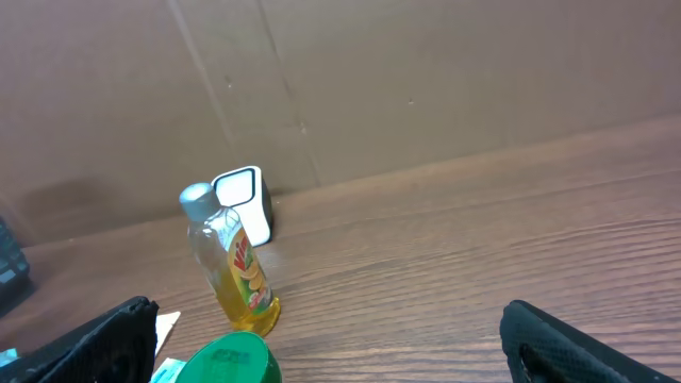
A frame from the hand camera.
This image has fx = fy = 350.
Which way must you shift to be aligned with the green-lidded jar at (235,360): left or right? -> Left.
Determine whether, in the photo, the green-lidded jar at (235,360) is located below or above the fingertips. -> Below.
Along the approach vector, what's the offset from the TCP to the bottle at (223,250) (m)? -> Roughly 0.191 m.
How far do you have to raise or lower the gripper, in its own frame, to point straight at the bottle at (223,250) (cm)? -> 11.0 cm down.
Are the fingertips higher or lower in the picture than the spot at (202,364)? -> Higher.
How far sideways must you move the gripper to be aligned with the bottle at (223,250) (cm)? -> 10.5 cm to the left.
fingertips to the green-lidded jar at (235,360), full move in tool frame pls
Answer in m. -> 0.068 m to the left, then 0.126 m down, then 0.088 m forward.
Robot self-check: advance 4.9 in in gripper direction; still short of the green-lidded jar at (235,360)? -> No.
